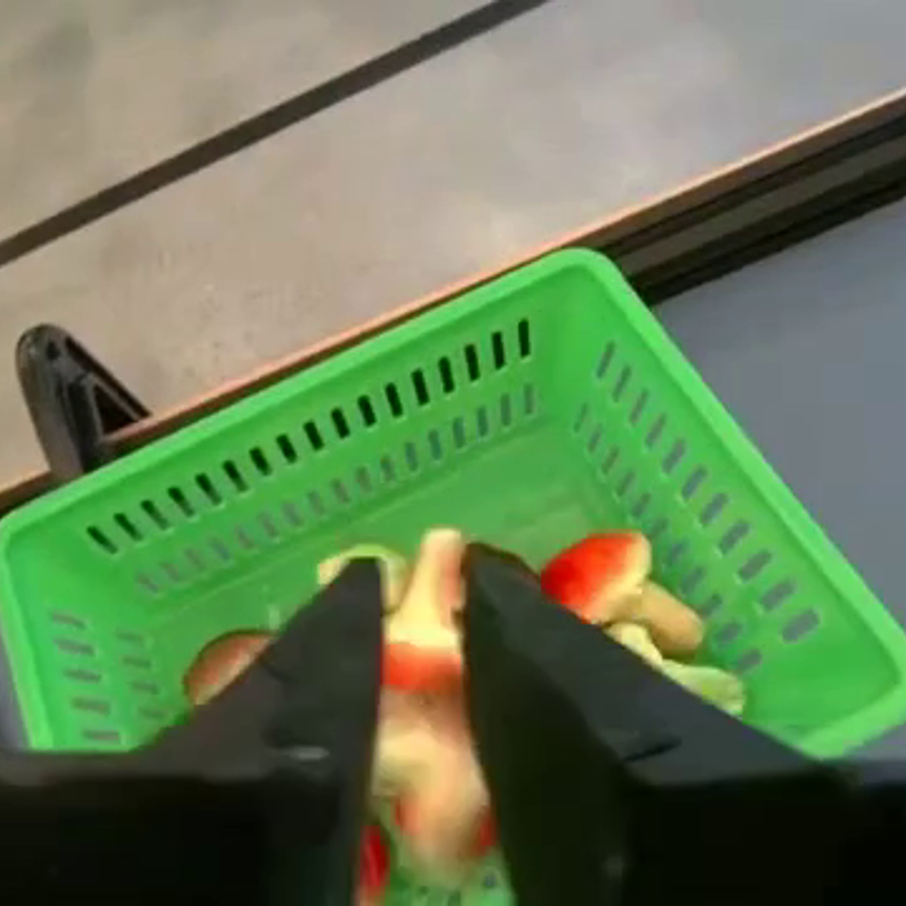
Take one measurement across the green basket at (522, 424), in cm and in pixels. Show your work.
Actual span ≈ 15.5 cm
Edge pixels: (44, 498), (799, 505)
Span in the image = √((799 − 44)² + (505 − 498)²) = 755 px
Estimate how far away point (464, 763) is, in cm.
16.3
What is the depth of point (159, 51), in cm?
173.4
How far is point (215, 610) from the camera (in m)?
0.223
